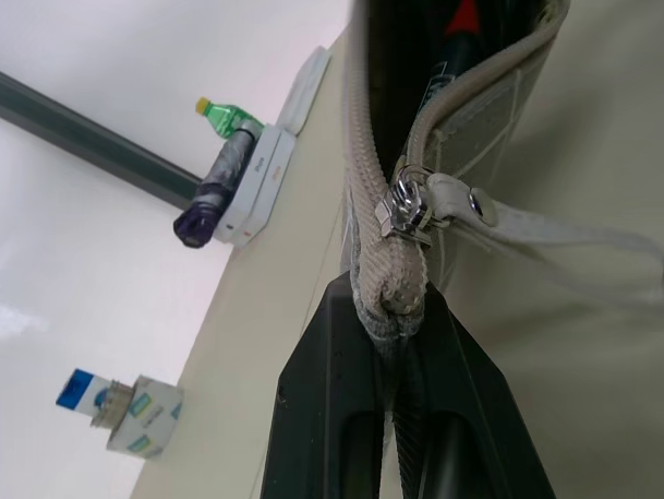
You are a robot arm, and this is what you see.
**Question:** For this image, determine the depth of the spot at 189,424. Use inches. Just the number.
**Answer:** 19

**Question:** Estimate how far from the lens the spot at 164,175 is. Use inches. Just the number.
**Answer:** 38

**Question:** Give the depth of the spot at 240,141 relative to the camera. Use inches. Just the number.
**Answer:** 26

